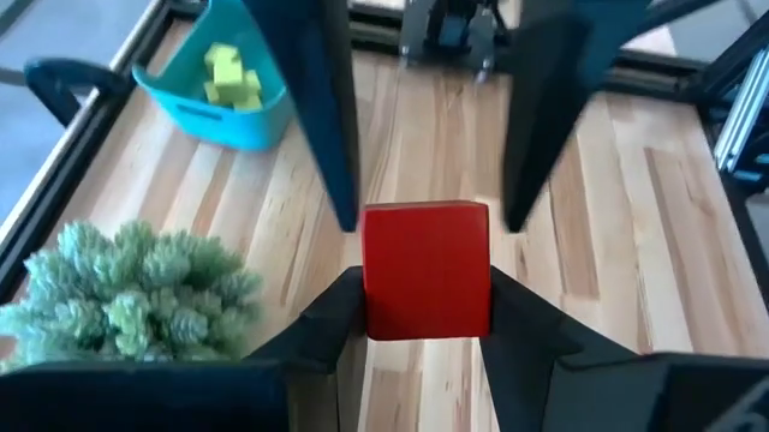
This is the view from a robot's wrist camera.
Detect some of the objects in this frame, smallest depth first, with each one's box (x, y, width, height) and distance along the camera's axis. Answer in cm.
green succulent plant: [0, 222, 260, 149], 21.2 cm
turquoise plastic basket: [132, 0, 161, 150], 42.9 cm
yellow-green block: [213, 59, 35, 44], 43.1 cm
yellow-green block: [204, 80, 17, 24], 44.5 cm
yellow-green block: [233, 94, 29, 16], 44.5 cm
yellow-green block: [204, 43, 36, 30], 45.2 cm
yellow-green block: [244, 70, 18, 22], 45.4 cm

